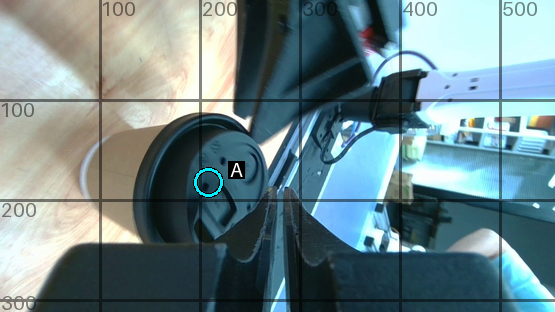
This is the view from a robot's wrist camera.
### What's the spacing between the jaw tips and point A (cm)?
Measured at the fingertips, my distance to point A is 3.8 cm.

